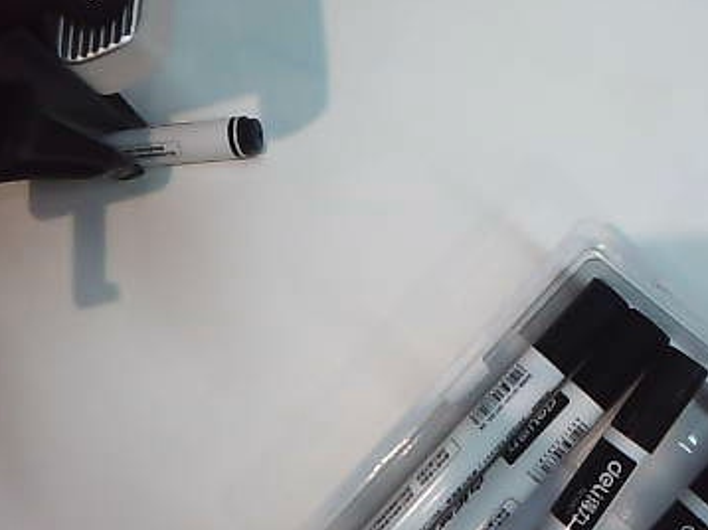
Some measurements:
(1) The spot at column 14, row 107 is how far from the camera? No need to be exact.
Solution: It's about 28 centimeters away.
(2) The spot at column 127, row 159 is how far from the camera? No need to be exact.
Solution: It's about 34 centimeters away.
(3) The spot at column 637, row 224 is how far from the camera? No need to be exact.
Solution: It's about 30 centimeters away.
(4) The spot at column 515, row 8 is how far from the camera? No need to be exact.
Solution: It's about 33 centimeters away.
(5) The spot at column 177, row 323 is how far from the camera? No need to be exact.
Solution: It's about 34 centimeters away.
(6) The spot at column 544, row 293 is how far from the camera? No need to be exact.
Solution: It's about 31 centimeters away.
